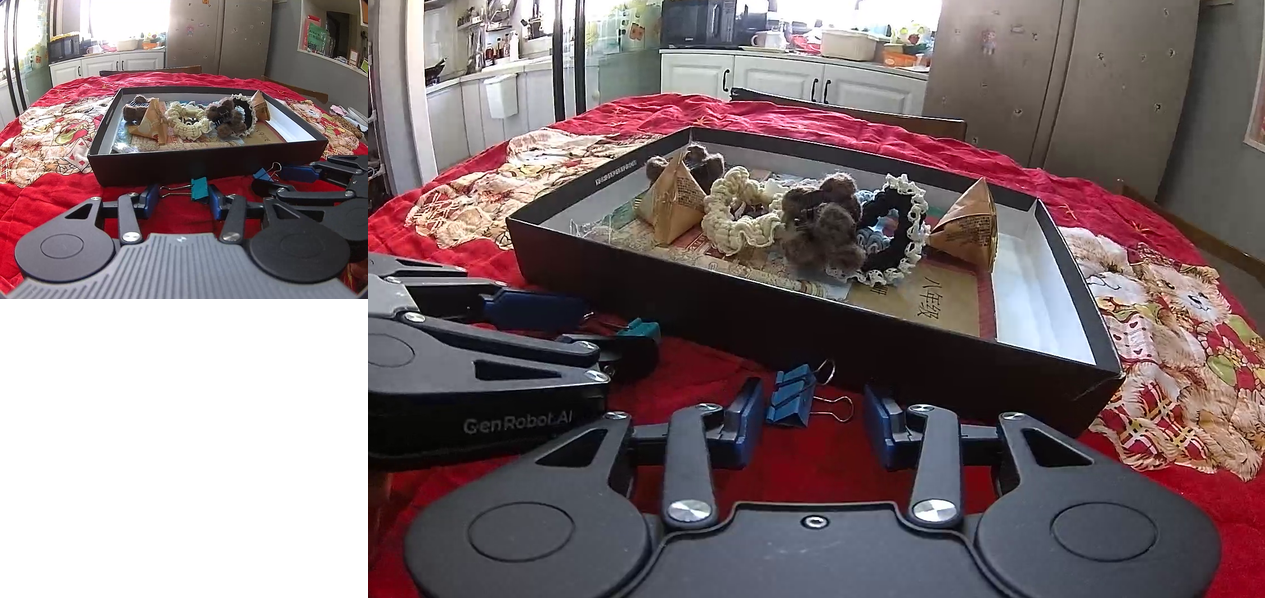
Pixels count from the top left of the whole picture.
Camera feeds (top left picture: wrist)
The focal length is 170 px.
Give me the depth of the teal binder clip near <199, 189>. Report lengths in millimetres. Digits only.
160
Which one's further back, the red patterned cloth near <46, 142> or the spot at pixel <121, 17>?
spot at pixel <121, 17>
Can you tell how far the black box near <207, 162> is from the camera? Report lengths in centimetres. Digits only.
16.5
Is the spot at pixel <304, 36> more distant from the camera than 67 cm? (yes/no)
yes
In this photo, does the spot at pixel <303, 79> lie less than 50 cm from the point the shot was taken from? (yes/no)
no
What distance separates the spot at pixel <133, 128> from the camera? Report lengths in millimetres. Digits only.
228
